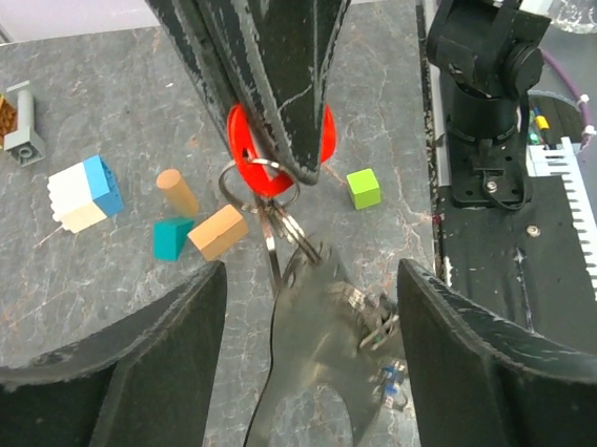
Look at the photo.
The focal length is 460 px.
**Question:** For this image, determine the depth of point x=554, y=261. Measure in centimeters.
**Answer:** 36.4 centimeters.

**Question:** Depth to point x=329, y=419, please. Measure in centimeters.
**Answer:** 33.5 centimeters.

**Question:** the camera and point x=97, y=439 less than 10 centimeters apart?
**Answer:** Yep.

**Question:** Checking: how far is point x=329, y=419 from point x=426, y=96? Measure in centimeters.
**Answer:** 35.5 centimeters.

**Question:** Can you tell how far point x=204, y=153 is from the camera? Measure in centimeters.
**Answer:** 51.9 centimeters.

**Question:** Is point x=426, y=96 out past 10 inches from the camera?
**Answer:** Yep.

